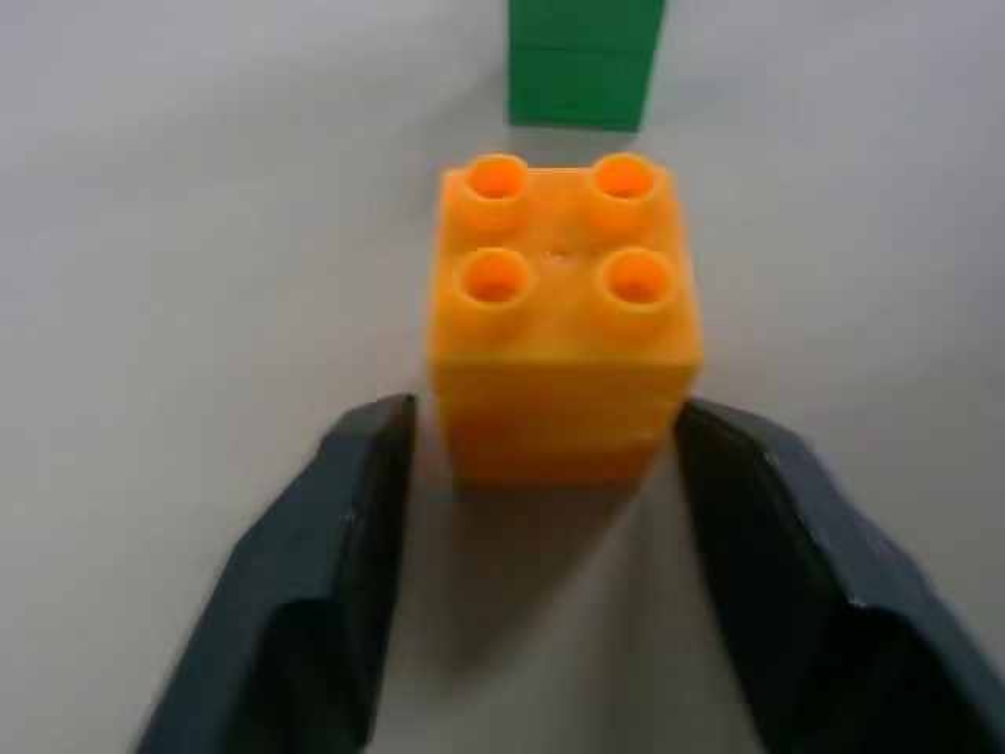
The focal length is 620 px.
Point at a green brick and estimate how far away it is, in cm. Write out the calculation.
Pixel: (559, 87)
Edge pixels: (510, 87), (646, 91)
Size in the image = √((646 − 510)² + (91 − 87)²) = 136 px
Actual size ≈ 3.0 cm
Depth = focal length × actual size ÷ size in the image = 620 × 3.0 ÷ 136 = 13.7 cm
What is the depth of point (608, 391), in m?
0.08
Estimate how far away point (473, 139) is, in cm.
14.7
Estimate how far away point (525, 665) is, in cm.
8.5
